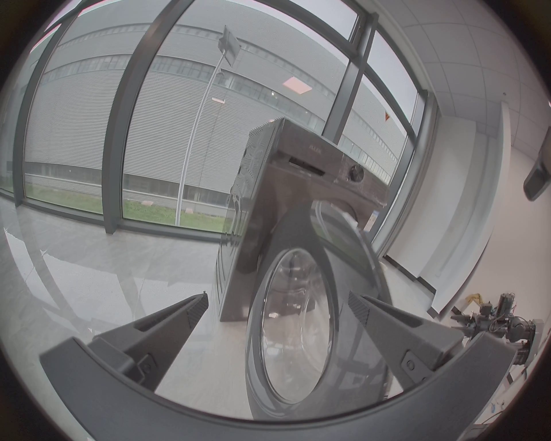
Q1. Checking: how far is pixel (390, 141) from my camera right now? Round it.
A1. About 1.46m.

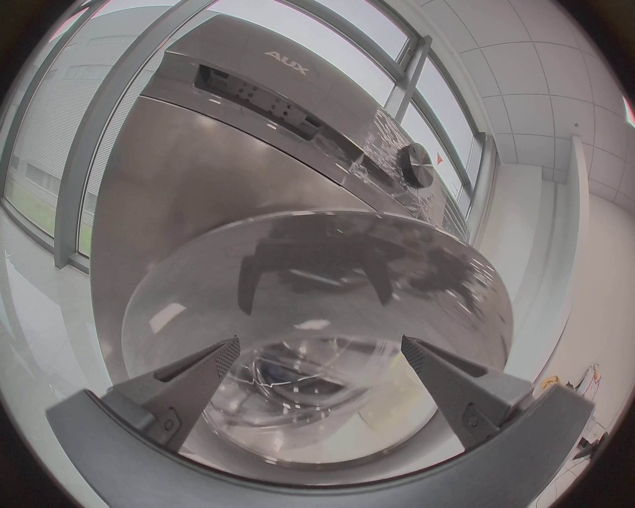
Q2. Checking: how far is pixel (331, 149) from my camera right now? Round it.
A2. About 0.14m.

